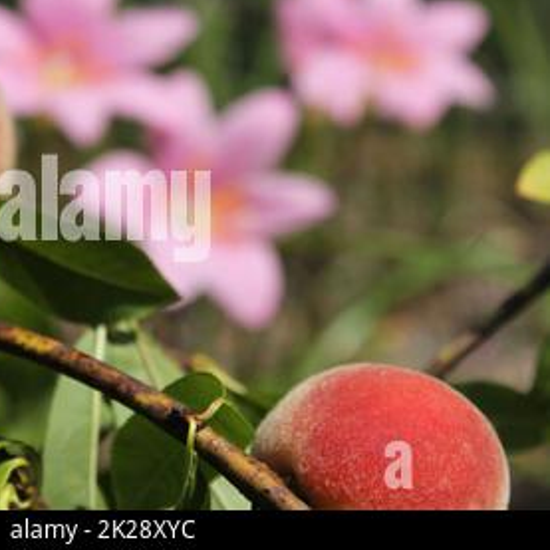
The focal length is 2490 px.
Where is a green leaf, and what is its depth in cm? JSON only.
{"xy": [72, 271], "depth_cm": 64.6}
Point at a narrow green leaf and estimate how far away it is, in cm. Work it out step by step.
Pixel: (74, 437)
Opposite edges: (66, 509), (88, 332)
Apparent span = √((88 − 66)² + (509 − 332)²) = 178 px
Actual span ≈ 4.6 cm
Distance from the camera = focal length × actual span ÷ apparent span = 2490 × 4.6 ÷ 178 = 64.3 cm
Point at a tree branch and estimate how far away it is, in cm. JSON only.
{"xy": [80, 370], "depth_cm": 58.2}
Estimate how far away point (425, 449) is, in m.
0.561
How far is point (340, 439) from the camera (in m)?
0.567
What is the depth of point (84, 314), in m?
0.657
